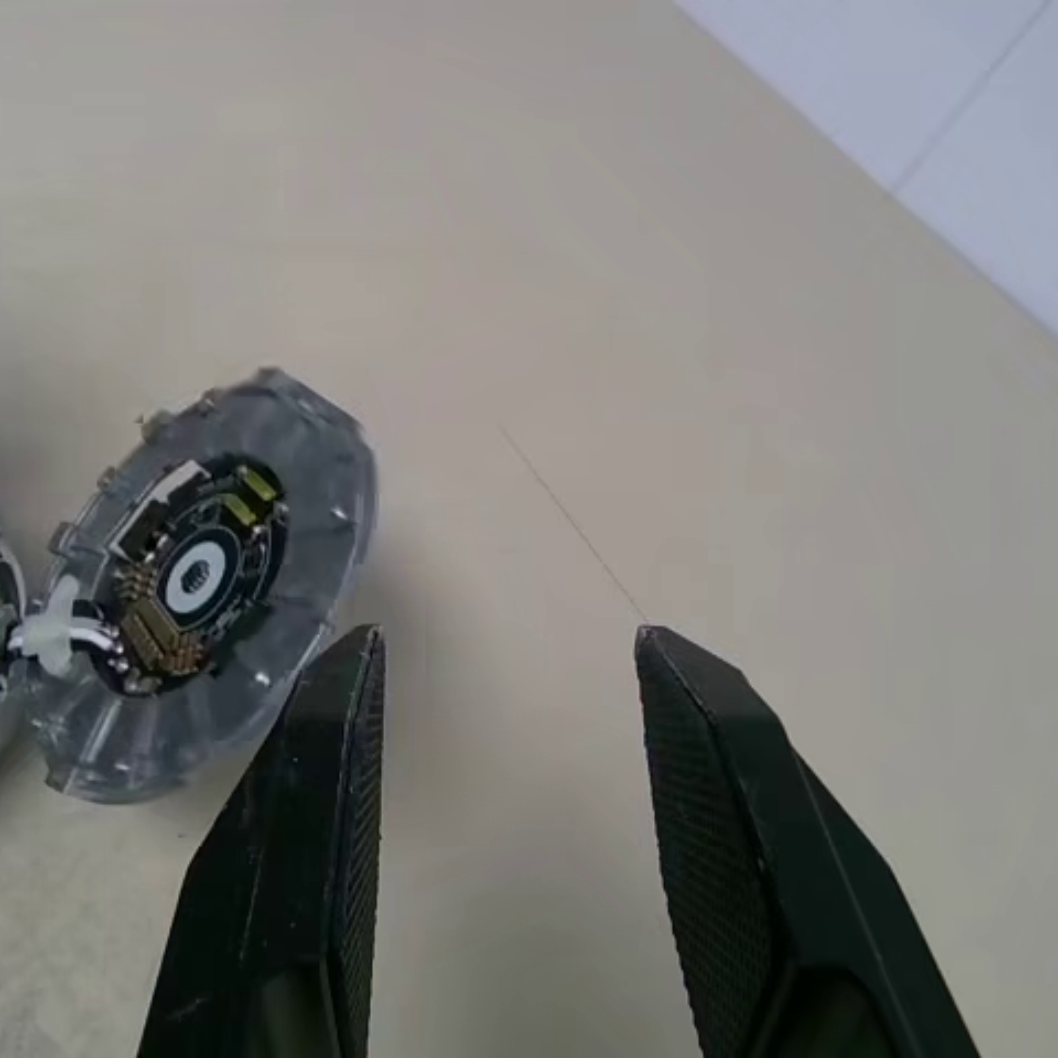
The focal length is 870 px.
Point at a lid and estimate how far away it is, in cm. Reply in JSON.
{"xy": [208, 563], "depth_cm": 17.0}
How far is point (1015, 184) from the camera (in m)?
0.44
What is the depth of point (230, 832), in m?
0.07
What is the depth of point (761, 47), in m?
0.52
